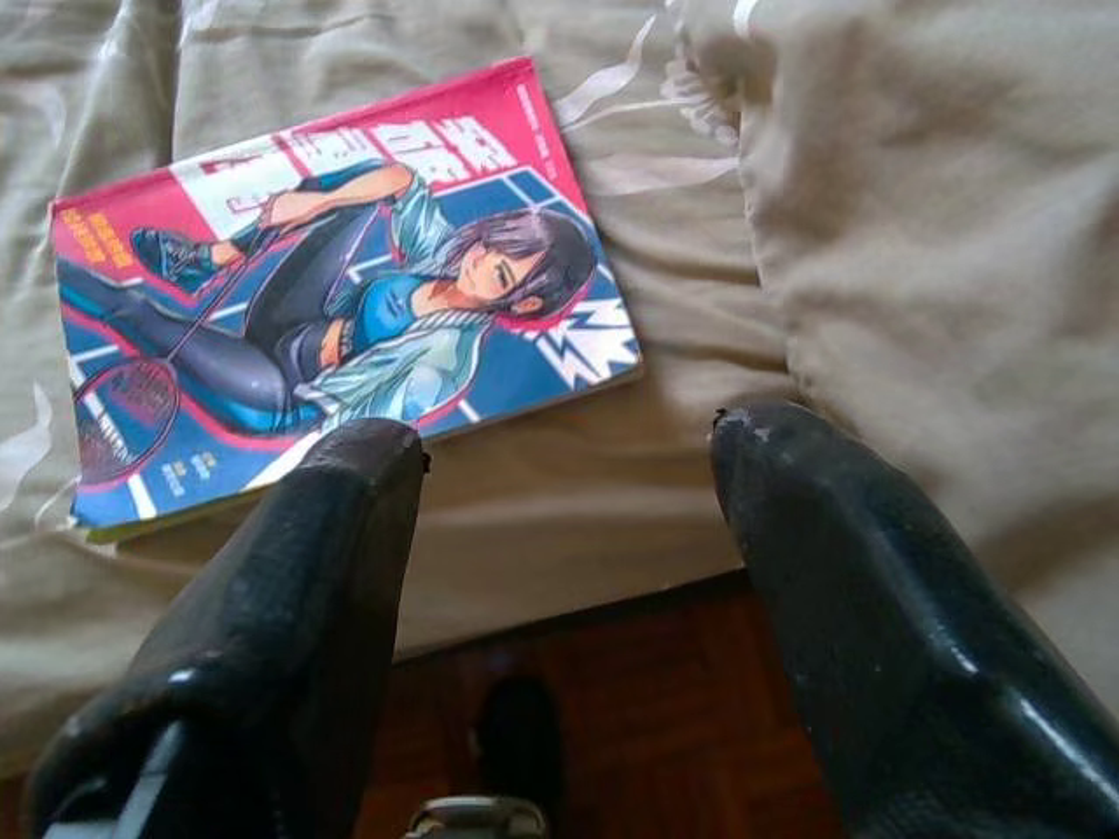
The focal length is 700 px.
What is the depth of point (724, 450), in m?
0.103
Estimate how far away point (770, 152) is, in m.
0.222
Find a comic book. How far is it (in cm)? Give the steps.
Pixel: (341, 280)
Opposite edges: (70, 374), (587, 213)
Span in the image = √((587 − 70)² + (374 − 213)²) = 541 px
Actual span ≈ 20.2 cm
Depth = focal length × actual span ÷ span in the image = 700 × 20.2 ÷ 541 = 26.1 cm
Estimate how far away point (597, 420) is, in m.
0.246
